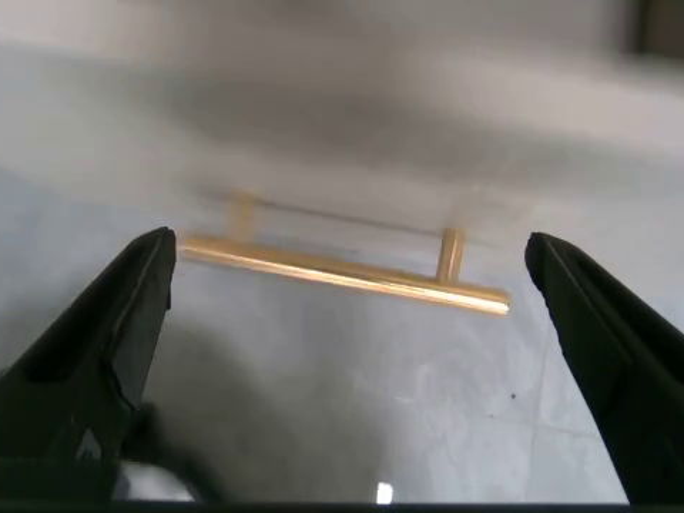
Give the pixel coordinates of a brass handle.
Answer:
[344, 275]

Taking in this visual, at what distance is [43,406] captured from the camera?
2.74 inches

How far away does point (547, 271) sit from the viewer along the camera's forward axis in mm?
122

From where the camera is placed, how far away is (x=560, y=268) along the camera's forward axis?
0.115m

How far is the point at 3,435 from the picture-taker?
0.065 m

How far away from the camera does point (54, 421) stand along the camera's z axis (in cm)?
6.8
